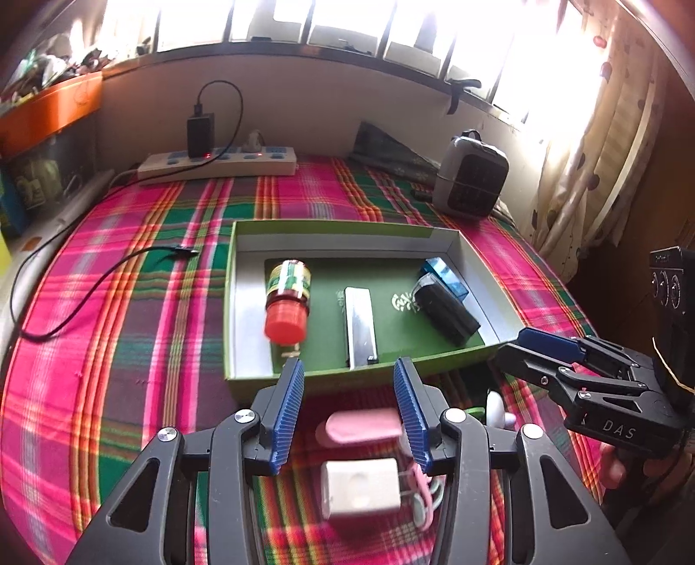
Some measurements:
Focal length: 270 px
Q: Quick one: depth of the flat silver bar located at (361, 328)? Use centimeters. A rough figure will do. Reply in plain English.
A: Looking through the camera, the flat silver bar located at (361, 328) is about 19 centimeters away.
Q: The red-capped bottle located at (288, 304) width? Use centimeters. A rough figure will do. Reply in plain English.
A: The real-world width of the red-capped bottle located at (288, 304) is close to 3 centimeters.
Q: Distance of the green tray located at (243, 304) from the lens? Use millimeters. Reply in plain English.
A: The green tray located at (243, 304) lies at roughly 197 millimeters from the camera.
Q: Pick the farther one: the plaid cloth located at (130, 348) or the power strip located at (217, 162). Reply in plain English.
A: Seen from the camera, of the plaid cloth located at (130, 348) and the power strip located at (217, 162) the further one is the power strip.
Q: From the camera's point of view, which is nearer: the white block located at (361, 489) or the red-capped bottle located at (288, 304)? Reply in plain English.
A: When the white block located at (361, 489) and the red-capped bottle located at (288, 304) are compared by distance to the camera, the closer is the white block.
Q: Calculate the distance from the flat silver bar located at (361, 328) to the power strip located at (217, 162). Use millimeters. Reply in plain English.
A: A string stretched from the flat silver bar located at (361, 328) to the power strip located at (217, 162) would measure 320 millimeters.
